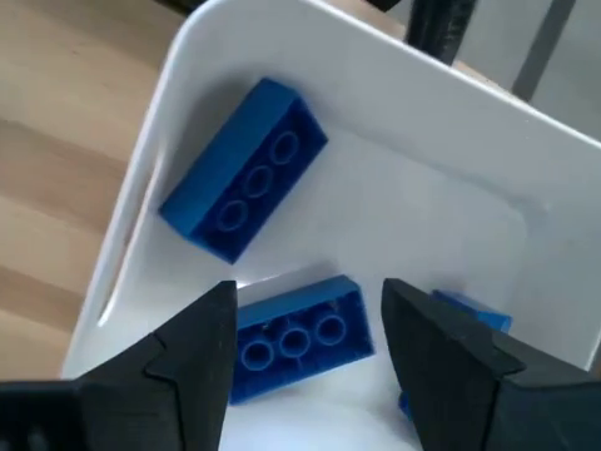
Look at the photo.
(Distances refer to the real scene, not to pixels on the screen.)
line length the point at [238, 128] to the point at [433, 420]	117mm
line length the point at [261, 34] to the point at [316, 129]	54mm
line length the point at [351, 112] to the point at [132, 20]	99mm
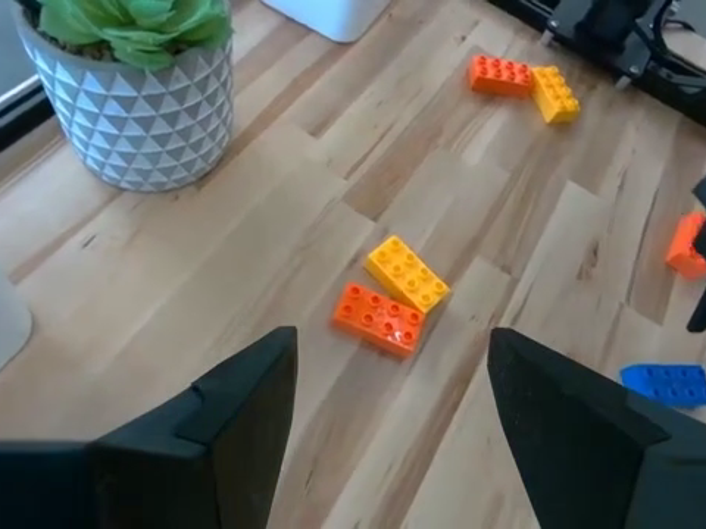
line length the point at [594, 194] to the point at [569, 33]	224mm
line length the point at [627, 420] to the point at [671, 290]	461mm
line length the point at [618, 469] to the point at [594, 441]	5mm
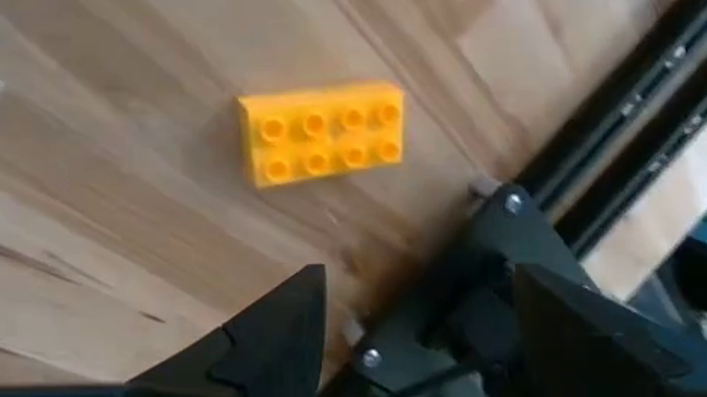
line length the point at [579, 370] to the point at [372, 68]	163mm
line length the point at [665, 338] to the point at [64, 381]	230mm
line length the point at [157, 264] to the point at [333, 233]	79mm
